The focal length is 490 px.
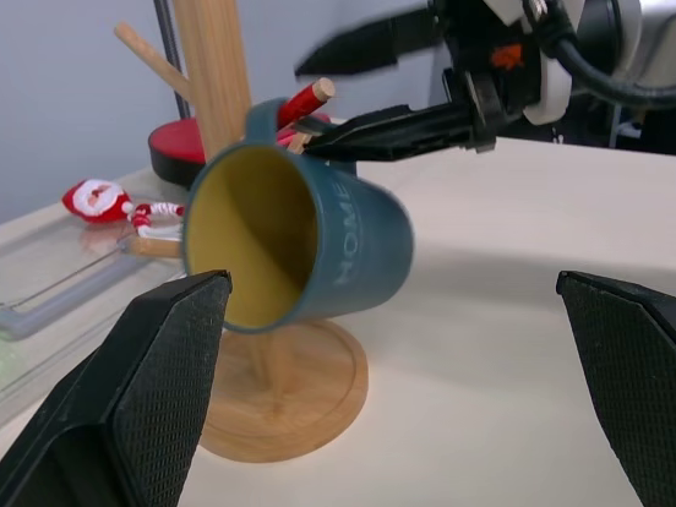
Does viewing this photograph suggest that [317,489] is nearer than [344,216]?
No

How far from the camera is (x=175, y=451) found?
0.07 metres

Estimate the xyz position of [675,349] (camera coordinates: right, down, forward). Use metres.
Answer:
(0.047, 0.013, 0.065)

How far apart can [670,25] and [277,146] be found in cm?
17.2

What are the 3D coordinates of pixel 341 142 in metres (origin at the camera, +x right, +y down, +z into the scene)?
(0.002, -0.053, 0.233)

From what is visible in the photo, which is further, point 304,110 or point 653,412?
point 304,110

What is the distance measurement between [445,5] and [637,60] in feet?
0.29

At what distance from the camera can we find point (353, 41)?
25.9cm

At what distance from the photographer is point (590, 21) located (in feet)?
0.66

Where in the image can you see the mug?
(296, 246)

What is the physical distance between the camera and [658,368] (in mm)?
68

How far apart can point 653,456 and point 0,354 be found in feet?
1.46

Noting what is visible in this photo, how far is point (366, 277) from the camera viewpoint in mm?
221

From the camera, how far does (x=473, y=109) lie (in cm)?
20.9

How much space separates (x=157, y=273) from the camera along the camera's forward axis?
45.8 cm

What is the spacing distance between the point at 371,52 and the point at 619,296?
21.6 centimetres

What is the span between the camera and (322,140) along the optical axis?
0.24 m

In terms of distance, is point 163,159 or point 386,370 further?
point 163,159
